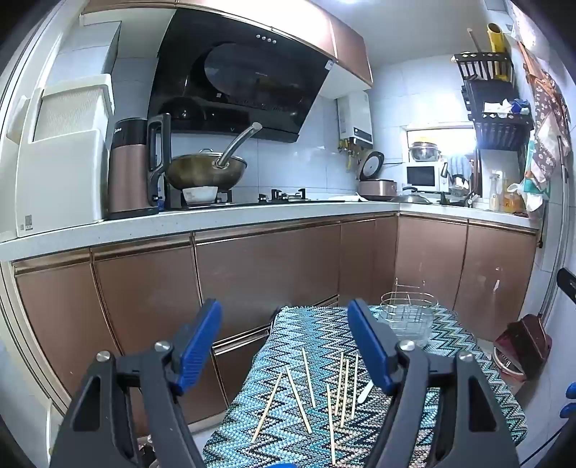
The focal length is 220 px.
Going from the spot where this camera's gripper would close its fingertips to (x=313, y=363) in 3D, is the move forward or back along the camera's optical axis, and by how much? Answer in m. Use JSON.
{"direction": "forward", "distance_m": 0.323}

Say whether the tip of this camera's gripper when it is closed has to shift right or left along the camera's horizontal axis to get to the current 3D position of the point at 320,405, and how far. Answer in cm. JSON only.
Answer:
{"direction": "right", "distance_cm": 6.6}

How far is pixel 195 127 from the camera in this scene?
899mm

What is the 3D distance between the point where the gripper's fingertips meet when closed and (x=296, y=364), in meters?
0.41

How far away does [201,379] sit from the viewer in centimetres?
55.3

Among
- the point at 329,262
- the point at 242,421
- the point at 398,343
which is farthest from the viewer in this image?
the point at 329,262

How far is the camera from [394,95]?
1500 mm

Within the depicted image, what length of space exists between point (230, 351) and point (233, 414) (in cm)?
31.5

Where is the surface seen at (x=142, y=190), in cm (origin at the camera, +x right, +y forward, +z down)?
(-34.8, 44.9, -12.6)

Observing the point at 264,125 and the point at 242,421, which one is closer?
the point at 242,421

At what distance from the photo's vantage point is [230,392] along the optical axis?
0.63 meters

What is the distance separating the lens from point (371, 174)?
1738 millimetres

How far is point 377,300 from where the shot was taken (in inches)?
46.98

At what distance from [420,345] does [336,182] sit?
143.5 cm

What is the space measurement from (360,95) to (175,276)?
1918mm

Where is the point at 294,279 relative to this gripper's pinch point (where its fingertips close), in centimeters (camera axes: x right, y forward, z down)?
(3.1, 60.7, 8.8)

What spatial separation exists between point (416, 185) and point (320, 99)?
1029 mm

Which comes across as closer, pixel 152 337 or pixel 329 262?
pixel 152 337

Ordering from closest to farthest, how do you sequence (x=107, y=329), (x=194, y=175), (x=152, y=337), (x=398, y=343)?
(x=398, y=343)
(x=107, y=329)
(x=152, y=337)
(x=194, y=175)

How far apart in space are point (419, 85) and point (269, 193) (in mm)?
1651

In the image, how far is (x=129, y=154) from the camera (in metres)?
0.41

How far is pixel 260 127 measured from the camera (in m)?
0.50

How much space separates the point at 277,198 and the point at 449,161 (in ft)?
3.88

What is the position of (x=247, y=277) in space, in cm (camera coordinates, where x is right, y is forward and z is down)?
(-10.8, 62.0, 10.0)

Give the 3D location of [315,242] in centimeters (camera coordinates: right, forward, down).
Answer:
(10.5, 77.3, -0.2)

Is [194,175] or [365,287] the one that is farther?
[365,287]

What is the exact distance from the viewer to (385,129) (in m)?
1.66
